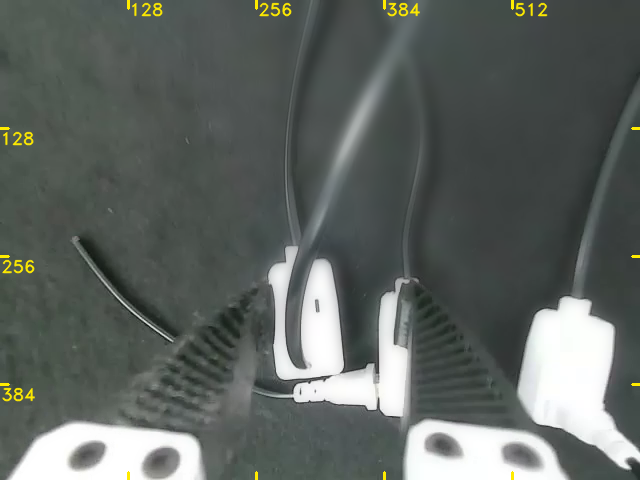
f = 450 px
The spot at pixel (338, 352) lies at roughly 196mm from the camera.
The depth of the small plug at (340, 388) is 201mm.
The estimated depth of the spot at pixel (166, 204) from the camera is 198mm.
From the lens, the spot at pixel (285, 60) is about 187mm away.
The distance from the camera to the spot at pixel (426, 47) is 187mm.
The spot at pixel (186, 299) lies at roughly 204mm from the camera.
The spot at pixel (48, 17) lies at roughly 188mm from the camera.
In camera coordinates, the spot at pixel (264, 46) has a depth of 187mm.
